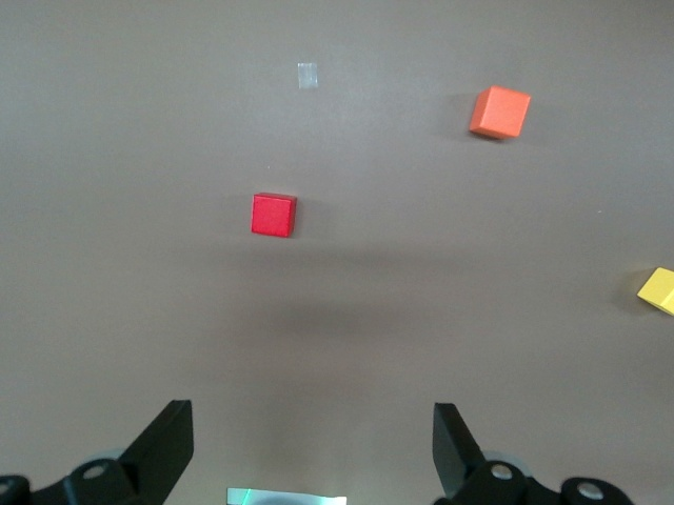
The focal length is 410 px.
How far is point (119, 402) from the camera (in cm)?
63.8
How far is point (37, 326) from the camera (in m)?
0.610
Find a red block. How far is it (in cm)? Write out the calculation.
Pixel: (272, 220)
Edges: (252, 212), (294, 217)
Span in pixels = √((294 − 252)² + (217 − 212)²) = 42 px
Physical span ≈ 5.3 cm
Distance from the camera = focal length × physical span ÷ span in pixels = 410 × 5.3 ÷ 42 = 51.7 cm
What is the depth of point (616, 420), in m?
0.633
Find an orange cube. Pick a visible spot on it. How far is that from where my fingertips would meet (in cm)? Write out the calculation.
Where the fingertips would meet: pixel (314, 411), depth ≈ 16.4 cm
Orange cube: pixel (499, 113), depth ≈ 48.6 cm
Forward = object depth − fingertip depth = 48.6 − 16.4 = 32.2 cm
Right of the fingertips ≈ 20.1 cm
Down from the fingertips ≈ -23.5 cm
Total distance = √(forward² + right² + down²) = √(32.2² + 20.1² + (-23.5)²) = 44.6 cm
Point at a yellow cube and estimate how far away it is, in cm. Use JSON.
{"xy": [656, 291], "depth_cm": 55.9}
